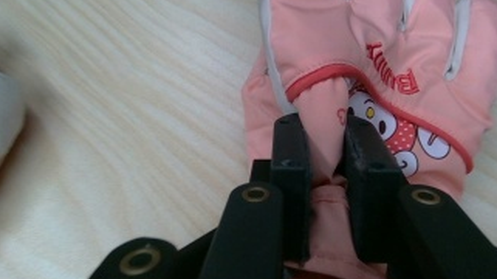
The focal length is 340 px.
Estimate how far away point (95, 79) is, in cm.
15.4
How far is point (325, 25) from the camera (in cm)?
9.5
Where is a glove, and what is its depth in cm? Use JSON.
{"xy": [380, 50], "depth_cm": 10.5}
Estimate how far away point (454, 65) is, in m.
0.12
